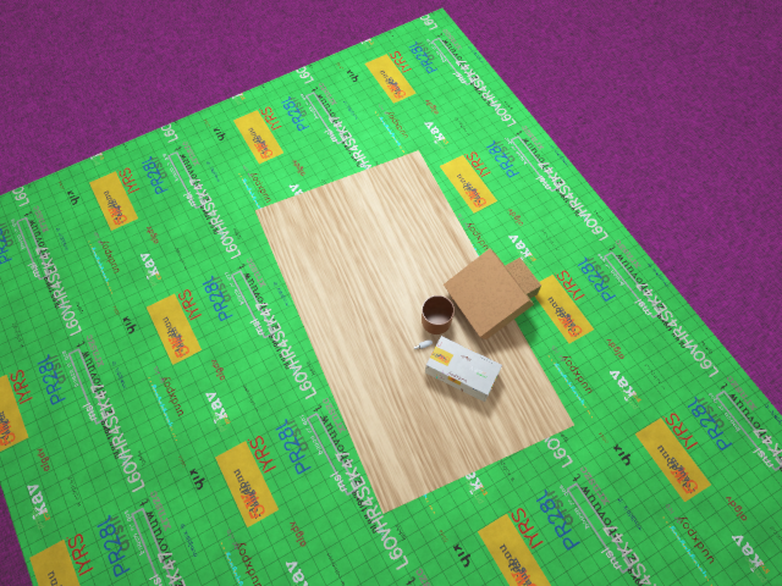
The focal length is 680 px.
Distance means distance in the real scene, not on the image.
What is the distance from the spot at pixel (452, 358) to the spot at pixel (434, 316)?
around 0.102 m
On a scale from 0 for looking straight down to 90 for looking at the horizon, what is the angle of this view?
around 25 degrees
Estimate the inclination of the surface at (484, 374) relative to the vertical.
around 90 degrees
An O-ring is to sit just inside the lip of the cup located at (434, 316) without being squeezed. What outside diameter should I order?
around 0.052 m
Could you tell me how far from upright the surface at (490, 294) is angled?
around 63 degrees
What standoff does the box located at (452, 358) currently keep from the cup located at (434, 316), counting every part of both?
around 0.017 m
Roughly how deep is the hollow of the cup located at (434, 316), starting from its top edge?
around 0.046 m
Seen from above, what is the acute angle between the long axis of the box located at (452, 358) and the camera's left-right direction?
around 28 degrees
